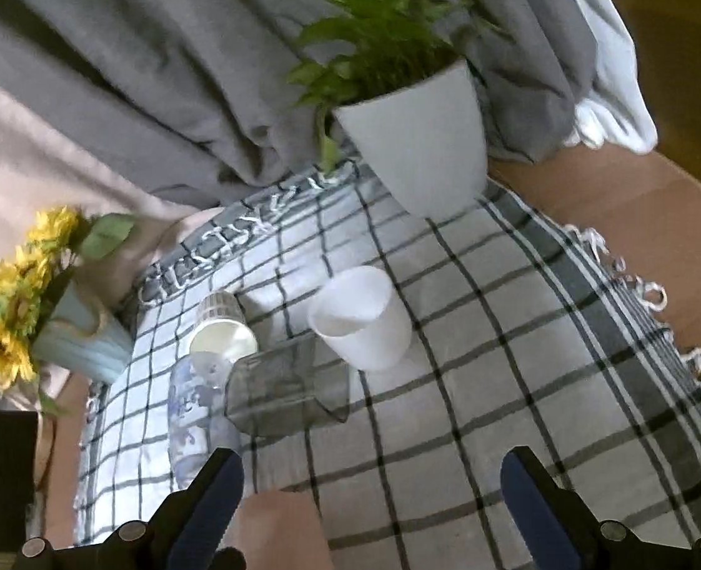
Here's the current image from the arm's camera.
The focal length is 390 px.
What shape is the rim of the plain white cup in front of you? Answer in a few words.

Round

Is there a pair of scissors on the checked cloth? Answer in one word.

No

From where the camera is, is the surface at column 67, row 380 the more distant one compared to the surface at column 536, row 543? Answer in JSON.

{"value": true}

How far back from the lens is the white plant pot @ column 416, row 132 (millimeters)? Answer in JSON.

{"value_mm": 317}

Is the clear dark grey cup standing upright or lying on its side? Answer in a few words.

Lying on its side

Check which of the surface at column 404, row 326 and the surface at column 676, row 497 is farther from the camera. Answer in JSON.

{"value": "surface at column 404, row 326"}

